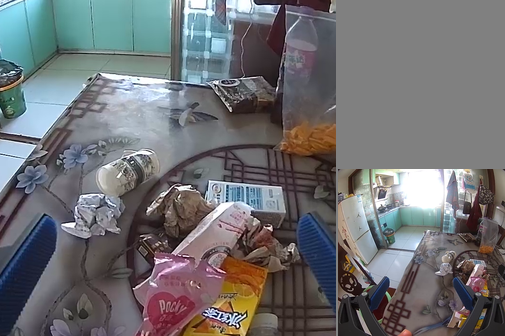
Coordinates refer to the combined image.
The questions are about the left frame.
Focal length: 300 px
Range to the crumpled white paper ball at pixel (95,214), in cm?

35.8

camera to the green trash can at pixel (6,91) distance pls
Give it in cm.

177.3

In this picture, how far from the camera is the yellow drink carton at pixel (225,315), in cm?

24.5

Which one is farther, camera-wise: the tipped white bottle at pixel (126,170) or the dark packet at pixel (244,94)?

dark packet

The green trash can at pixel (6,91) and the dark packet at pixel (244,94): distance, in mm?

1748

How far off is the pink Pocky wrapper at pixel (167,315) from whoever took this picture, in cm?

22.9

